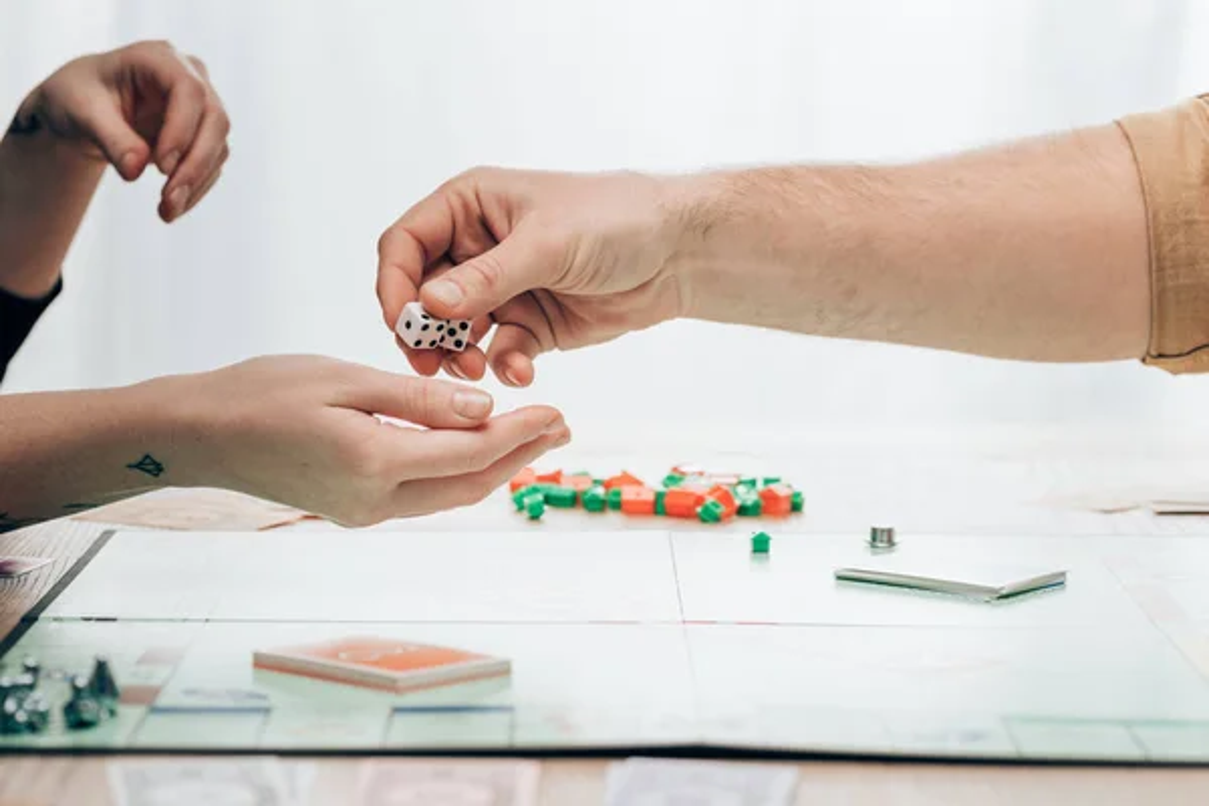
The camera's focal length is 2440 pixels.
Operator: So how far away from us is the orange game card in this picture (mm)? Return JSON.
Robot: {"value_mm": 897}
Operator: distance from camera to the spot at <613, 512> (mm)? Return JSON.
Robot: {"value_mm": 1200}
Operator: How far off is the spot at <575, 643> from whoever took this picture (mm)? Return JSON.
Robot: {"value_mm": 938}
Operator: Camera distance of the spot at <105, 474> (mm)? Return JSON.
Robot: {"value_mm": 1016}
